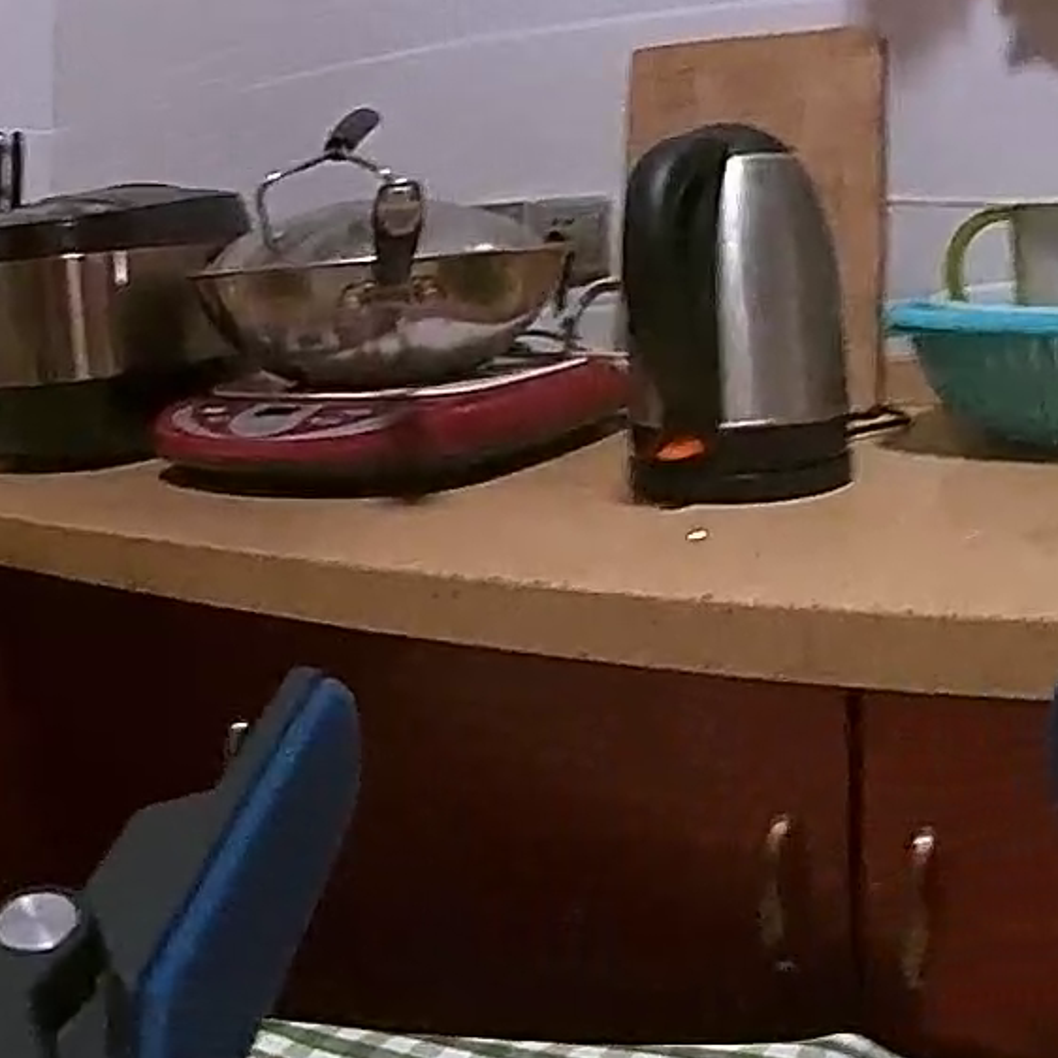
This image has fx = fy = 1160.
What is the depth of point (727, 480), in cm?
69.9
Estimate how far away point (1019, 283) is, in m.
0.84
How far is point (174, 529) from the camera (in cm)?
68.8
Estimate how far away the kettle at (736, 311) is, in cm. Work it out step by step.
Real size ≈ 13.3 cm
Edge pixels: (627, 317), (838, 307)
Size in pixels = sqrt((838 - 627)^2 + (317 - 307)^2) = 211 px
Distance = focal length * real size / size in pixels = 1160 * 13.3 / 211 = 73.1 cm
